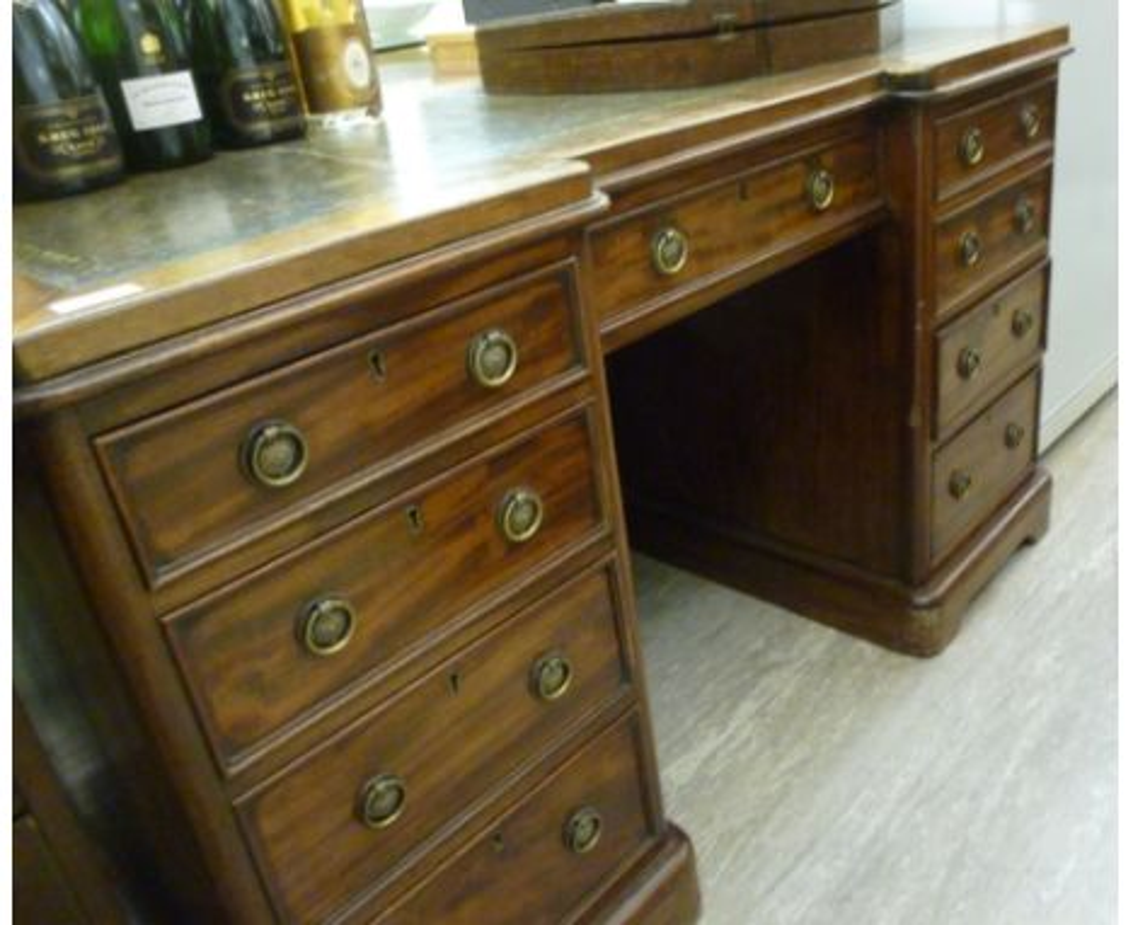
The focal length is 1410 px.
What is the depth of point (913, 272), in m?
1.524
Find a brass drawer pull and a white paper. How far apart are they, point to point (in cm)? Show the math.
Brass drawer pull: at (274, 454), depth ≈ 94.6 cm
White paper: at (160, 100), depth ≈ 130.6 cm
Offset in the image plane ≈ 37.5 cm
Depth offset = 130.6 - 94.6 = 36.0 cm
Total distance = √(offset in the image plane² + depth offset²) = √(37.5² + 36.0²) = 52.0 cm
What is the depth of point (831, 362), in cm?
167.7
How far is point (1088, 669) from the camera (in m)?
1.704
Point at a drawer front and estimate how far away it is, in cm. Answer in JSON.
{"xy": [330, 420], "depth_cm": 97.0}
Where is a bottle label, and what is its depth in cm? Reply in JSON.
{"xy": [66, 139], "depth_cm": 123.1}
